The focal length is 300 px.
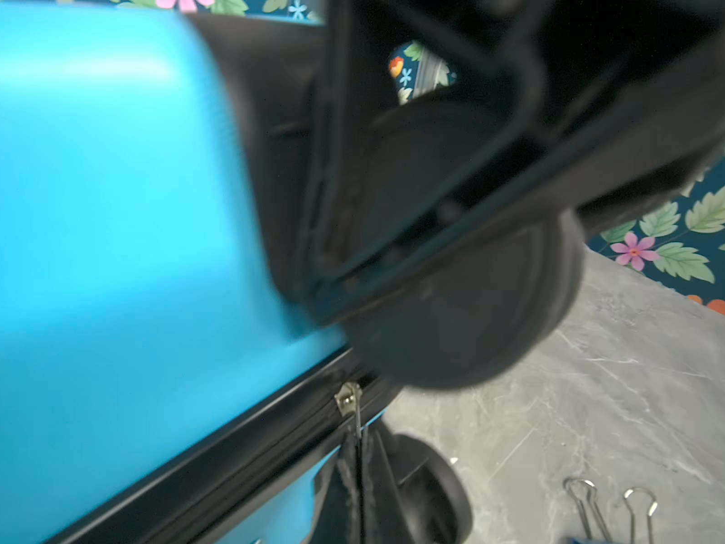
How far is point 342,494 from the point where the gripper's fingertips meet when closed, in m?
0.028

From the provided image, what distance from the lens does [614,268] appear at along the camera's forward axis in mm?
477

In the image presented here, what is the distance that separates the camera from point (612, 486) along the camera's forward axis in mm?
234

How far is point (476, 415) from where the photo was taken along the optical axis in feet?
0.867

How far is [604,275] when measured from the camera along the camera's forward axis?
45.6cm

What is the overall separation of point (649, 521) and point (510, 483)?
3.96 inches

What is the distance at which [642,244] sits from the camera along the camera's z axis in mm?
509

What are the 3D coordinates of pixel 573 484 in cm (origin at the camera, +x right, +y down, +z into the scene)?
(16.3, 15.3, 23.1)

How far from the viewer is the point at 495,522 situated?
207 mm

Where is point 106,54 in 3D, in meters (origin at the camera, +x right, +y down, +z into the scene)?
(-0.040, -0.032, 0.048)

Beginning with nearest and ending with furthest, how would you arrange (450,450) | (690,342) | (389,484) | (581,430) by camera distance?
(389,484)
(450,450)
(581,430)
(690,342)

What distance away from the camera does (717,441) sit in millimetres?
275

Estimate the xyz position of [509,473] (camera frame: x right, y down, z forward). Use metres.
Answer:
(0.113, 0.145, 0.232)

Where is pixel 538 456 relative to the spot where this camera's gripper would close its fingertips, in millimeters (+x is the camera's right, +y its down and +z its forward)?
(143, 88, 150)

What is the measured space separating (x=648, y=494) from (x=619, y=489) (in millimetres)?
22

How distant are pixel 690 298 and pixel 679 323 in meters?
0.081

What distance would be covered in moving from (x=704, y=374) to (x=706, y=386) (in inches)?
0.72

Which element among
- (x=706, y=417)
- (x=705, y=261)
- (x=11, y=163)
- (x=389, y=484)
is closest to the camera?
(x=11, y=163)

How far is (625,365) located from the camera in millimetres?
329

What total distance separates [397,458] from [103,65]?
0.142 meters

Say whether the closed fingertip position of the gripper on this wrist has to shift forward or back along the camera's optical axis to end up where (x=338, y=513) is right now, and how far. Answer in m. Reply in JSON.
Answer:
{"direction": "back", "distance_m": 0.032}

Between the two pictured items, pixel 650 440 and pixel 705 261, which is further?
pixel 705 261

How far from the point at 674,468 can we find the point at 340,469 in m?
0.337

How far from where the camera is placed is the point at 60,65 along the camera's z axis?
0.046 m

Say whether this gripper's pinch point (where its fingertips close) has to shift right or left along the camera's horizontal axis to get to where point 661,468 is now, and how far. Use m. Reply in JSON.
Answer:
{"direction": "right", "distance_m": 0.249}

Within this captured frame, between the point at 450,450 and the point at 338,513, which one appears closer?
the point at 338,513

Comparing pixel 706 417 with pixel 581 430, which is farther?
pixel 706 417
